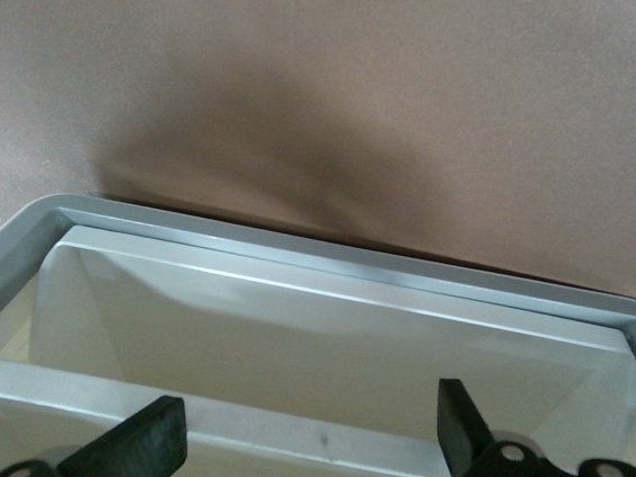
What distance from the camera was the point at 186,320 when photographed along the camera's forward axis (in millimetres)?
218

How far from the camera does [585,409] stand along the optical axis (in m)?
0.20

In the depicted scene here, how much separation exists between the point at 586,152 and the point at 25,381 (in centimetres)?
20.4

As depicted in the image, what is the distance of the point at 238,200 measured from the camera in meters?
0.20

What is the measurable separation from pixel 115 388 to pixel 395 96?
5.32 inches

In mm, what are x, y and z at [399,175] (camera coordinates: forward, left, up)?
(174, -33, 25)

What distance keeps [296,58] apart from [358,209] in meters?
0.07

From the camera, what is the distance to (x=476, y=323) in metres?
0.18

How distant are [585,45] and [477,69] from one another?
0.03 meters

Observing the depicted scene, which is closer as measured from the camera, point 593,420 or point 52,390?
point 52,390

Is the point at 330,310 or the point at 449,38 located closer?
the point at 449,38

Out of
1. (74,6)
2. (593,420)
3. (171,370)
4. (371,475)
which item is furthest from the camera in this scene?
(171,370)

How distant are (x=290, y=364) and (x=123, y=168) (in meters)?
0.12

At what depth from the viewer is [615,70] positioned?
13.2 cm

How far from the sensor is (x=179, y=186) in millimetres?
201

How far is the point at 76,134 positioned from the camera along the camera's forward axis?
0.635 ft

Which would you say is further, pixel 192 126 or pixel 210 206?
pixel 210 206

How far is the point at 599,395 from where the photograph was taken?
0.19 meters

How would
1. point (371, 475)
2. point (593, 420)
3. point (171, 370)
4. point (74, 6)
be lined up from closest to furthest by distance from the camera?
1. point (371, 475)
2. point (74, 6)
3. point (593, 420)
4. point (171, 370)

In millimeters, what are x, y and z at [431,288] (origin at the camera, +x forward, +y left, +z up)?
(187, -49, -21)

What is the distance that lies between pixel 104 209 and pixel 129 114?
1.79 inches

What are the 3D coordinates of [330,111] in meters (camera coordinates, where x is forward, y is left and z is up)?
(0.162, -0.005, 0.047)

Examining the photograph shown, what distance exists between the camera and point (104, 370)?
0.780 feet
